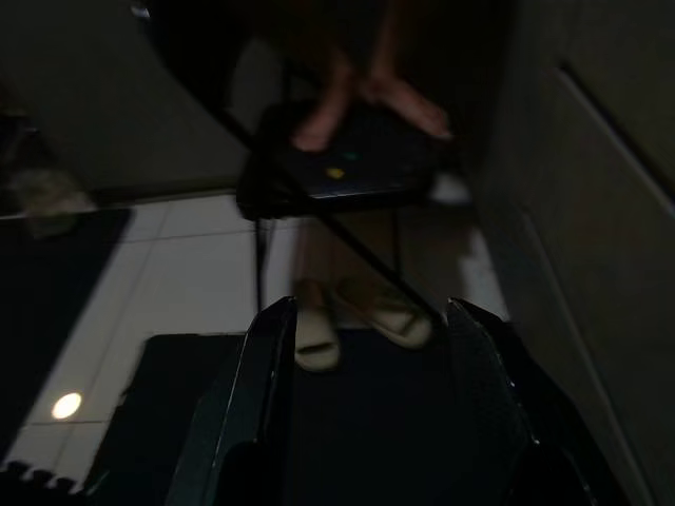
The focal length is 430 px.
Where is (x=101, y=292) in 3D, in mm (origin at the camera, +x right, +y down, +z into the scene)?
(-599, 116, 1094)

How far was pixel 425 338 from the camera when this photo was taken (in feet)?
2.798

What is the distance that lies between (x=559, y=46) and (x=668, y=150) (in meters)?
0.210

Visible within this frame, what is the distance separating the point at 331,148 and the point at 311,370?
0.434 m

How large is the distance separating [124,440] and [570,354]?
0.790m

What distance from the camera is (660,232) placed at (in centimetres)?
36.0

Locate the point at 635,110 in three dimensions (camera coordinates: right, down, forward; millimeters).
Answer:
(261, -119, 370)

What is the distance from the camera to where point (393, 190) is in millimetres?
680

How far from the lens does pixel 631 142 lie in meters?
0.383

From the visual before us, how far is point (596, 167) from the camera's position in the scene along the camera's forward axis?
0.443 metres

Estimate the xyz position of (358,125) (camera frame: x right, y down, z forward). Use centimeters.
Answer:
(4.3, -23.0, 80.9)

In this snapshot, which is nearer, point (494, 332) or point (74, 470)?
point (494, 332)

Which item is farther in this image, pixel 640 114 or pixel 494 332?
pixel 640 114

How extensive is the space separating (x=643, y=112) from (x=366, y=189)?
0.389 meters

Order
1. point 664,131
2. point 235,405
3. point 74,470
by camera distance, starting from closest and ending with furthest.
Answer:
point 235,405 < point 664,131 < point 74,470

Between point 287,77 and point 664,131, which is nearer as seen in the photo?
point 664,131

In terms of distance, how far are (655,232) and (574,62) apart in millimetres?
208

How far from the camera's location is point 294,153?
0.786 m

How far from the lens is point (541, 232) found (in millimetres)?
602

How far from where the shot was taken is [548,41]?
0.505m

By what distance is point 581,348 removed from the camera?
20.91 inches

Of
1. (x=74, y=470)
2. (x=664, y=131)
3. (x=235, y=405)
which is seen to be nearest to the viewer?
(x=235, y=405)

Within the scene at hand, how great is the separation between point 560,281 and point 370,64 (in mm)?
510
